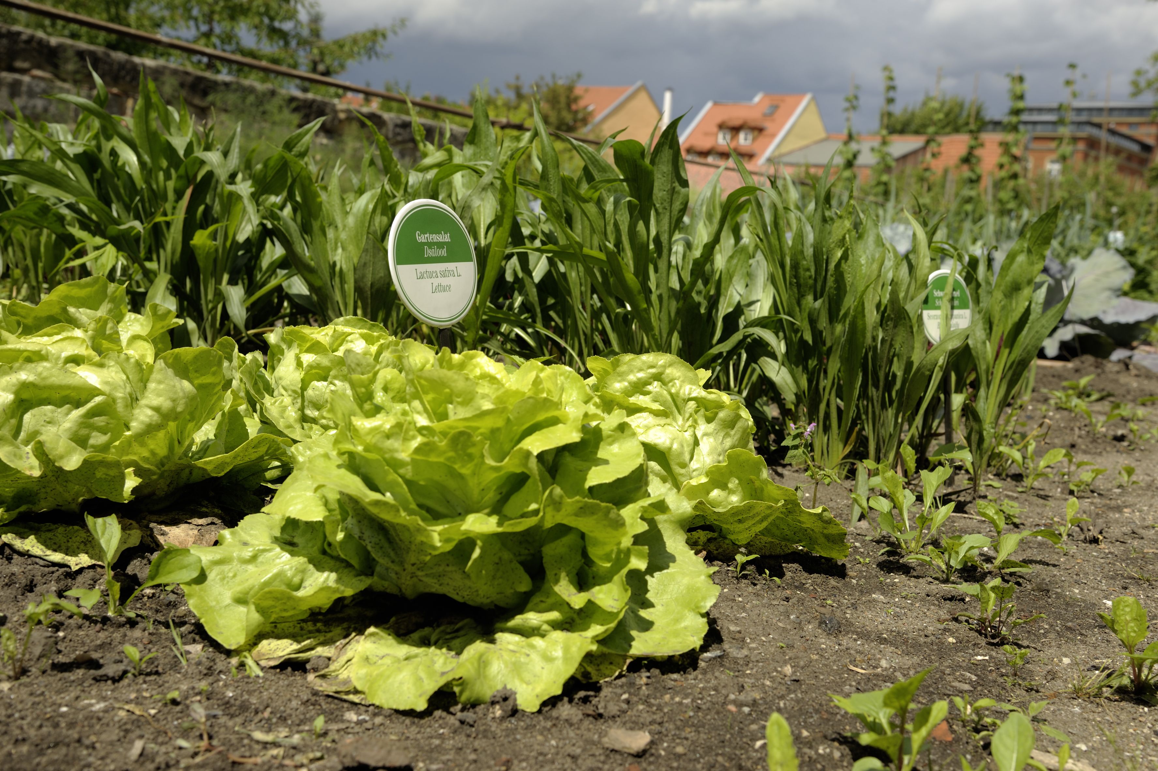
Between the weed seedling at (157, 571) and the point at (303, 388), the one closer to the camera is the weed seedling at (157, 571).
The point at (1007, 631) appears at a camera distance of 765 mm.
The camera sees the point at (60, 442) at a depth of 682 mm.
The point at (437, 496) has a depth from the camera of 647 mm.
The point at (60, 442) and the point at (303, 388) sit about 188 mm from each other.
